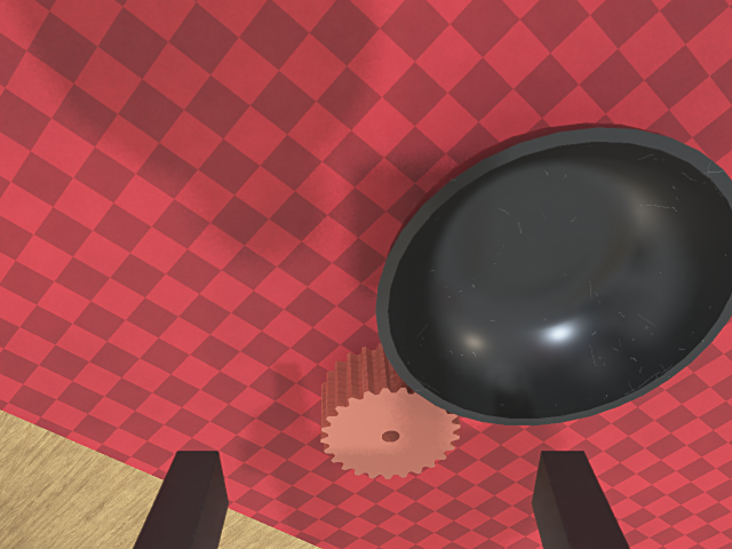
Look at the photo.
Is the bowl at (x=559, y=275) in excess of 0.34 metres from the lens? no
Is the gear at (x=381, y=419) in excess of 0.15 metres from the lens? yes
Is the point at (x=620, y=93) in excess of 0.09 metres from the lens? yes
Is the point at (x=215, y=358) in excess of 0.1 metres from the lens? yes
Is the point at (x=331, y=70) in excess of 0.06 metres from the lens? yes
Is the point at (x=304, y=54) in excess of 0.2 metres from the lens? no
